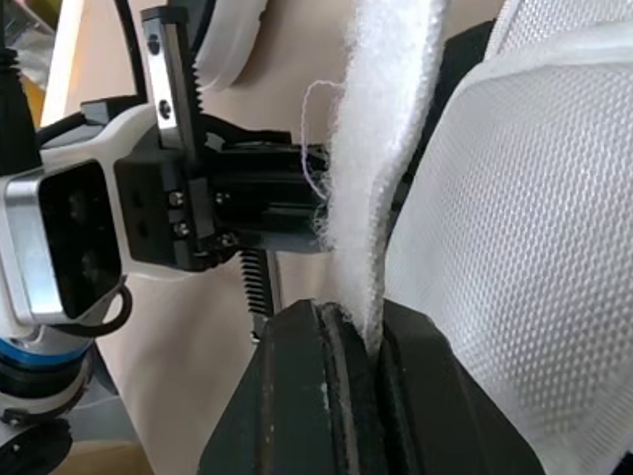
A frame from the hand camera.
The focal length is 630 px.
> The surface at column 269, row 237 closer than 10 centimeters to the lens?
No
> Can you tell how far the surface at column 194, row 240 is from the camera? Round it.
20 centimeters
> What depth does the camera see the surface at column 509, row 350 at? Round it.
12 centimeters
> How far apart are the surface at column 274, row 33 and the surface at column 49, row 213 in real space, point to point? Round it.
18 centimeters
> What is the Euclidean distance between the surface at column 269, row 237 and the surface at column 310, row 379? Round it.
14 centimeters
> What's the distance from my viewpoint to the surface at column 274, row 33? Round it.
32 centimeters
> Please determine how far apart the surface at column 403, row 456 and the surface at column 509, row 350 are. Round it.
7 centimeters
